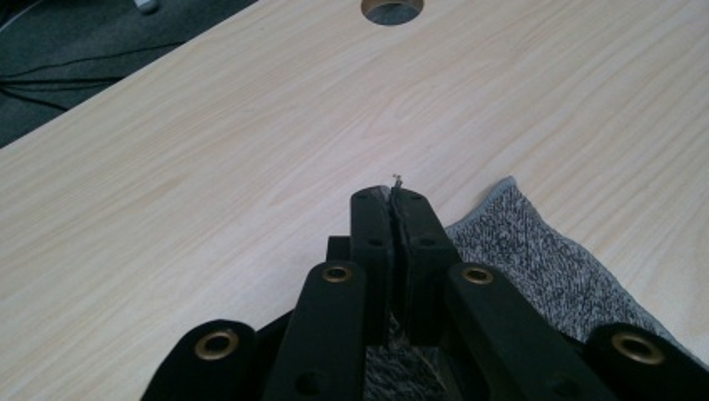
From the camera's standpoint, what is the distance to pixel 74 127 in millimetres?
266

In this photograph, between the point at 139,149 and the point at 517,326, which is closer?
the point at 517,326

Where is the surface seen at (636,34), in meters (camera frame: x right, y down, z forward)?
(0.197, -0.117, 0.252)

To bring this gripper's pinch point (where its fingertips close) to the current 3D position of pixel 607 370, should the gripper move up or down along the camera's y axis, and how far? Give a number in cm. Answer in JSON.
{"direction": "down", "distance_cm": 1.9}

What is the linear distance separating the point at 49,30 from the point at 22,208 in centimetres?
154.4

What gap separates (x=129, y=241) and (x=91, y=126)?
0.107 m

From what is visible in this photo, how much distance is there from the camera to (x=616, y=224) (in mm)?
196

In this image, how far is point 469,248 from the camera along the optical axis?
193 mm

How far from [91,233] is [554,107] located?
0.998 feet

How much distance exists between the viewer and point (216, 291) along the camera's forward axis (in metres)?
0.202

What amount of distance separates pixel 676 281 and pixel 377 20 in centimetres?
25.6

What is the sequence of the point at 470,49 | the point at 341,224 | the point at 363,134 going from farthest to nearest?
the point at 470,49 > the point at 363,134 > the point at 341,224

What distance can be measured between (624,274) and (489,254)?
69 mm

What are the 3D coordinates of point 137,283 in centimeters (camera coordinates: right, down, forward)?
(-12.5, 4.8, 20.8)

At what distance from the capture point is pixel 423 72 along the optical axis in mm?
255

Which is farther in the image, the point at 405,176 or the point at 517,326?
the point at 405,176

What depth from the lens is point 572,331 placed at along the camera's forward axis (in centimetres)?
17.0

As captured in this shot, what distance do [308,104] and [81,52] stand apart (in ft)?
4.715

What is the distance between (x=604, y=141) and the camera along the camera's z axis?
0.219 metres

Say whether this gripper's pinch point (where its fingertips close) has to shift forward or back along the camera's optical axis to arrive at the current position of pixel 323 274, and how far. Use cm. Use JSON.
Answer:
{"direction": "back", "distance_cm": 3.8}

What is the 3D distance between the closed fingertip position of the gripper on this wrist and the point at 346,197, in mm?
107

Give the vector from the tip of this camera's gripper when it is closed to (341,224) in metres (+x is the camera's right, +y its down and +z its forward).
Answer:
(-0.017, 0.006, 0.098)

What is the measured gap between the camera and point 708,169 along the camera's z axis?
205mm

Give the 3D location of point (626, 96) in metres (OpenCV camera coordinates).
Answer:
(0.174, -0.067, 0.231)

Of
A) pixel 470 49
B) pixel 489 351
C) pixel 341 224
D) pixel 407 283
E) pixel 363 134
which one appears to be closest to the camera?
pixel 489 351

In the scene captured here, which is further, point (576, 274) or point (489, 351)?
point (576, 274)

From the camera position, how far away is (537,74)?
0.804ft
